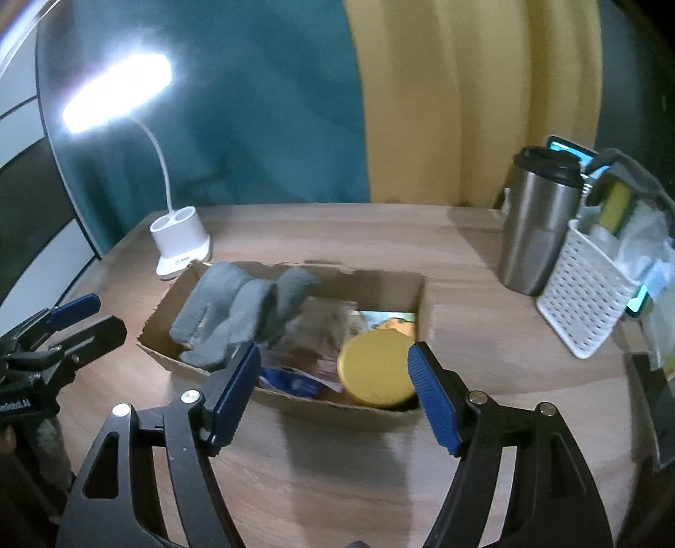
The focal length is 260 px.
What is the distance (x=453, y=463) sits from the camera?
147mm

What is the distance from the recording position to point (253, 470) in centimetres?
16.0

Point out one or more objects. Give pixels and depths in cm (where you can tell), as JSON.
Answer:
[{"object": "yellow lid", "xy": [376, 367], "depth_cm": 15.7}, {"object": "cardboard box", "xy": [291, 401], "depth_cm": 14.8}, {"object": "white basket", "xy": [582, 291]}, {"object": "steel cup", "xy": [536, 228], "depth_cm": 20.4}, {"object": "gray socks", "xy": [249, 314], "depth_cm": 19.2}]

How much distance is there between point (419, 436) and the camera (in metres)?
0.171

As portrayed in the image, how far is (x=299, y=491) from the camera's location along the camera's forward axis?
0.146 m

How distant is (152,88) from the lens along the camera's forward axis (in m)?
0.190

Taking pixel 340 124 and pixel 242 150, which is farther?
pixel 242 150

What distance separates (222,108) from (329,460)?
52.2 cm

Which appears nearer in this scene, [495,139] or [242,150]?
[495,139]

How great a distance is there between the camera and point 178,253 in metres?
0.381

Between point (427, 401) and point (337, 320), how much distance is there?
0.130 m

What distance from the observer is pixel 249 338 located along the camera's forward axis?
0.179 m

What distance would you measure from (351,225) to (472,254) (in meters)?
0.195

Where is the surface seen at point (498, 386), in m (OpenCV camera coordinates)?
(0.148, 0.102, 0.187)

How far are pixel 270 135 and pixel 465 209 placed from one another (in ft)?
1.215

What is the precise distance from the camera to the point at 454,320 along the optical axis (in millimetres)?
252

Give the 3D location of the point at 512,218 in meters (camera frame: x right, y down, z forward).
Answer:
(0.194, -0.062, 0.233)

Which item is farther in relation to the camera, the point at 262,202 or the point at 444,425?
the point at 262,202
